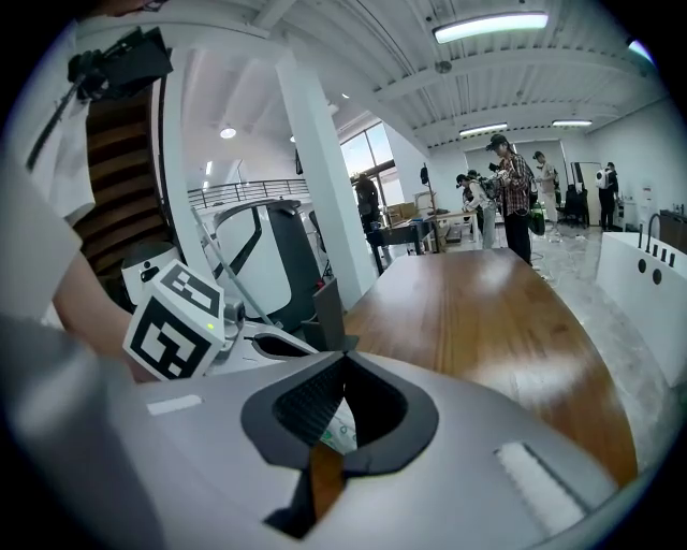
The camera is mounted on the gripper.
### What distance separates the spot at (330, 251) from the camera?
roughly 1.17 metres

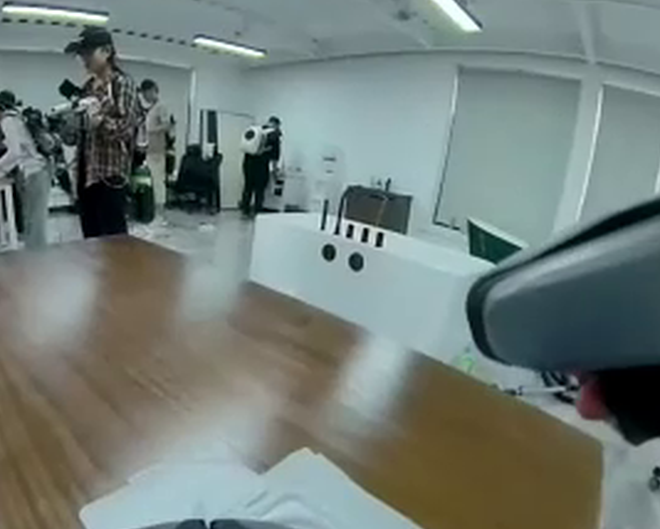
### What distance separates the spot at (95, 142) from the camera?
roughly 1.72 metres

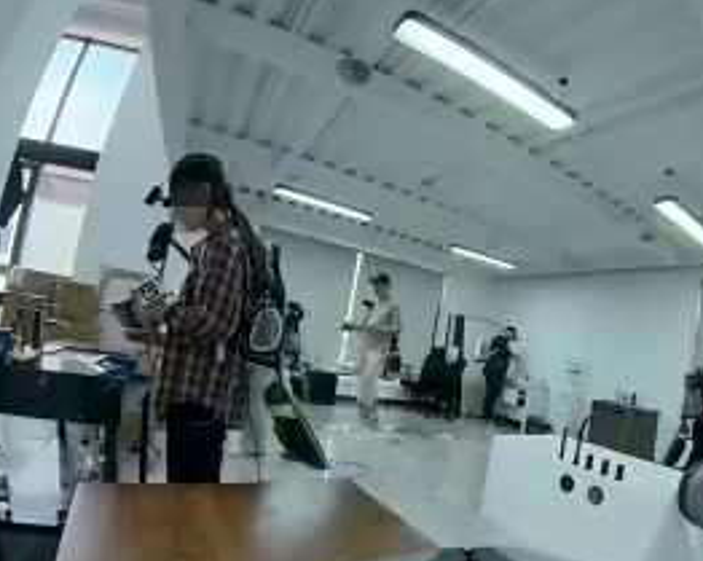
### What distance separates the spot at (626, 205) from the camera?
roughly 3.43 metres

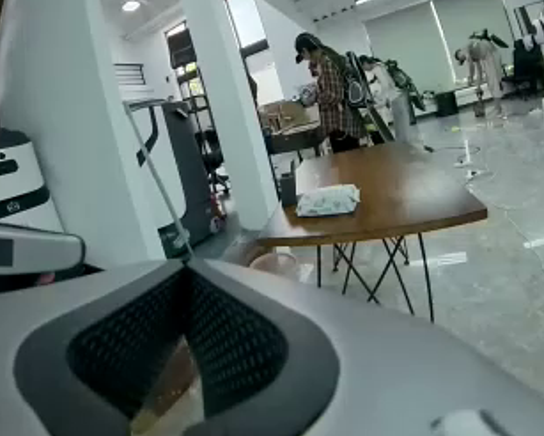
### What distance separates the spot at (110, 146) from the camera?
roughly 0.99 metres

